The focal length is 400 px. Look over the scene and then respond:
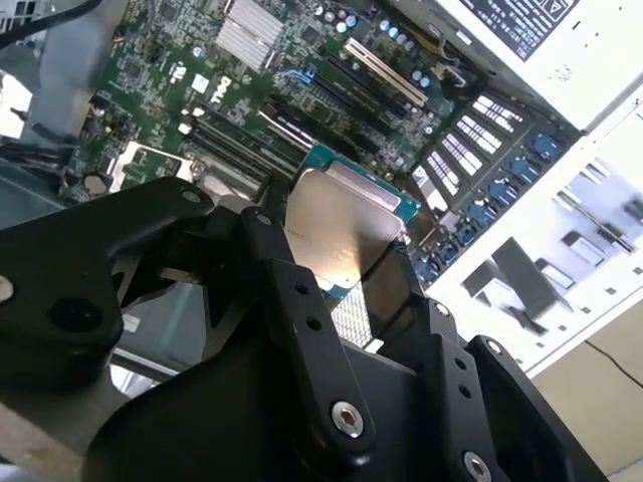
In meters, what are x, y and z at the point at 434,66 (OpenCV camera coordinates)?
(0.100, -0.152, 0.347)

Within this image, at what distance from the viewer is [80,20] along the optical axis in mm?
339

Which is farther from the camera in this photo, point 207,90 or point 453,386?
point 207,90

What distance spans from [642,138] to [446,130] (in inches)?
8.71

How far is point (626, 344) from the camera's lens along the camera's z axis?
1748 mm

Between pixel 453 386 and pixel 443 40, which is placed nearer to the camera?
pixel 453 386

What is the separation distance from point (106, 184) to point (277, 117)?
0.21m

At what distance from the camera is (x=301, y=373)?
66mm

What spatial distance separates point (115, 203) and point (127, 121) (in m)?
0.33

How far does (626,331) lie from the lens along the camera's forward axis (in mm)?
1701

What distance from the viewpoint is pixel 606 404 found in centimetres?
200.2

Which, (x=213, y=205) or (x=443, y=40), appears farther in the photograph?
(x=443, y=40)

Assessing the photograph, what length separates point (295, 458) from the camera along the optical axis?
0.202ft

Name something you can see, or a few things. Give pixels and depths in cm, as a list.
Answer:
- cpu (336,235): 14.4 cm

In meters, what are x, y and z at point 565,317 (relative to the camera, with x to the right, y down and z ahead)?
(0.218, 0.069, 0.350)

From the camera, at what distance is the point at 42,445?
5.4 centimetres

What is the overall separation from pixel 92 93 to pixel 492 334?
0.56 metres

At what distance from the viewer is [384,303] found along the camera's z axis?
0.451 feet
